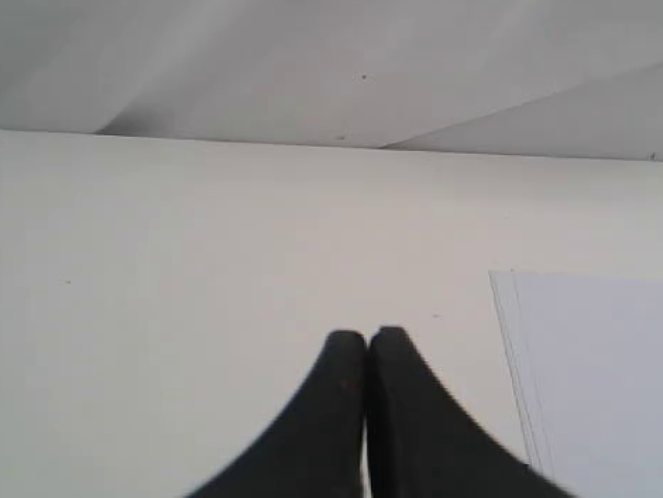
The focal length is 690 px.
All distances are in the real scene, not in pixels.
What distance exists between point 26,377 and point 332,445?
0.366m

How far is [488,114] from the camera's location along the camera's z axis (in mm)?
620

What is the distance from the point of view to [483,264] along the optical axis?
1.658 feet

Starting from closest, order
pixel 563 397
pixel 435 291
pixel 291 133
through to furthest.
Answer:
1. pixel 563 397
2. pixel 435 291
3. pixel 291 133

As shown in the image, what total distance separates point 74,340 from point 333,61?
308 mm

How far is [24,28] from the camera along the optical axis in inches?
22.71

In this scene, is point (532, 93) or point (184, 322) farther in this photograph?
point (532, 93)

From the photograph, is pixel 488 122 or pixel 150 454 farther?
pixel 488 122

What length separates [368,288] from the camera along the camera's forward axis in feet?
1.564

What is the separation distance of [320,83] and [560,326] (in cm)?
29.4

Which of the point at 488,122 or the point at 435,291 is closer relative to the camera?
the point at 435,291

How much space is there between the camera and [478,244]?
1.736 feet

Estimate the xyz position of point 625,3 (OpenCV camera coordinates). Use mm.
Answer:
(231, -193, 533)

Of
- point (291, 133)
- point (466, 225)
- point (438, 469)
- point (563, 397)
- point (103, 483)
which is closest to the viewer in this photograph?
point (438, 469)

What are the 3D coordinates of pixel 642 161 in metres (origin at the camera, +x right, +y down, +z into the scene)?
(0.303, -0.085, 0.664)

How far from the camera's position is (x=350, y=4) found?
544 mm

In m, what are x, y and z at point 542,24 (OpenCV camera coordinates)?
(0.170, -0.181, 0.549)

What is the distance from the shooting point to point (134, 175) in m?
0.607

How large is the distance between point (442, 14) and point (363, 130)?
13.5 cm

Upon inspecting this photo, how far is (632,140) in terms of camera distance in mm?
636

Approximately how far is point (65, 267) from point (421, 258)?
0.250m

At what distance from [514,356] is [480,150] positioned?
0.283m

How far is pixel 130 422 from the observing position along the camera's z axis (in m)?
0.374
